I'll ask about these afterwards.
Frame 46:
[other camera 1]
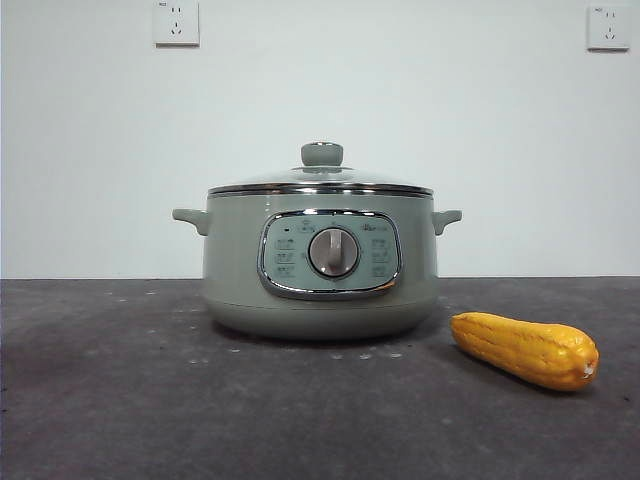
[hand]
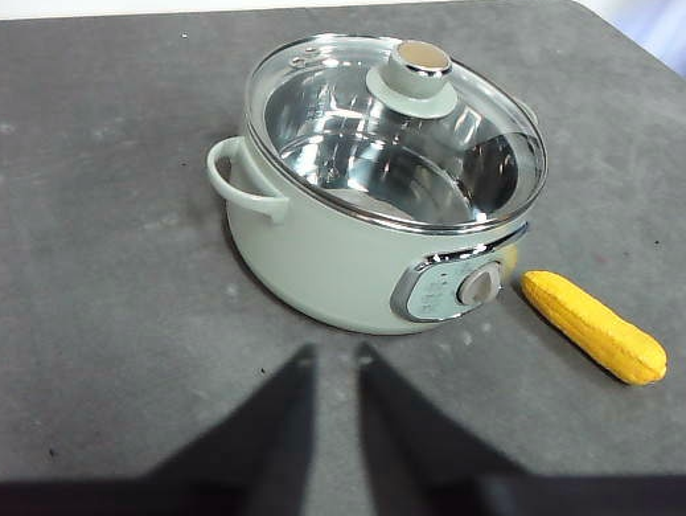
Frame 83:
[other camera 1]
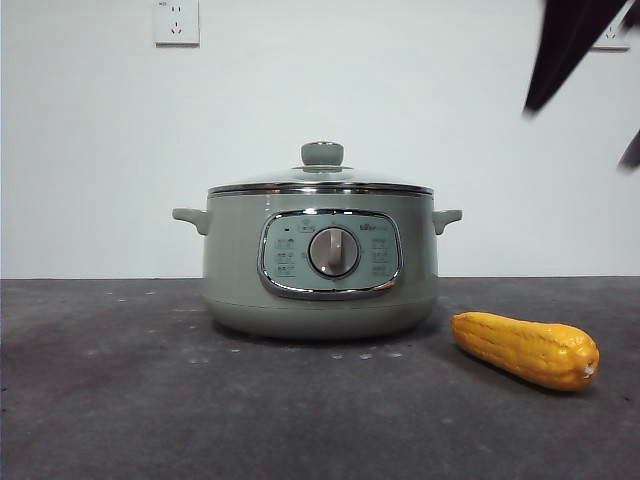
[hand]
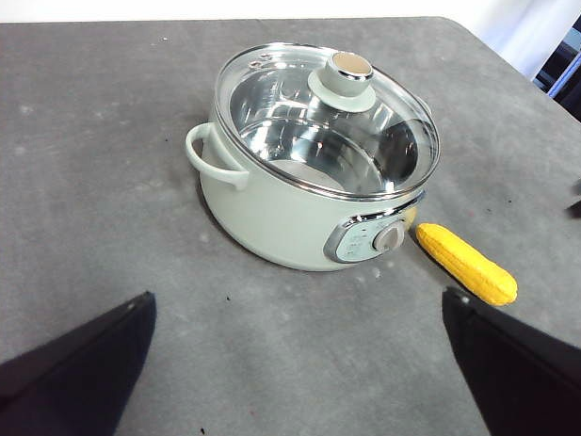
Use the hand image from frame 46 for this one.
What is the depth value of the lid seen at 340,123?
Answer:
Looks like 541 millimetres.
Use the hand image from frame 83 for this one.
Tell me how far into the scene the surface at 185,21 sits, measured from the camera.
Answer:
Looks like 755 millimetres.
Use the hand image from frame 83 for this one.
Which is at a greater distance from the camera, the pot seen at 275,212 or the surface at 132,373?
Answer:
The pot seen at 275,212, it's more distant.
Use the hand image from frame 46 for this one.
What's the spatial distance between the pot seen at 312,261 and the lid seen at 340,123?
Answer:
Looks like 174 millimetres.
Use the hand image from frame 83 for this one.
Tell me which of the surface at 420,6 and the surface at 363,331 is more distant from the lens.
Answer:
My answer is the surface at 420,6.
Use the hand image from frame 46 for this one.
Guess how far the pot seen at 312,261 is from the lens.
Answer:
Somewhere near 421 millimetres.
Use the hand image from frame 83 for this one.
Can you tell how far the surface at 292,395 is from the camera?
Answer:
The surface at 292,395 sits about 386 millimetres away.
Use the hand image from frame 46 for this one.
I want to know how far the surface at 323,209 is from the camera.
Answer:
Roughly 389 millimetres from the viewpoint.
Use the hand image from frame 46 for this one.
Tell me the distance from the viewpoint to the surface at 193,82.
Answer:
Its depth is about 677 millimetres.
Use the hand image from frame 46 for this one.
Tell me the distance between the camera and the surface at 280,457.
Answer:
Estimated at 94 millimetres.
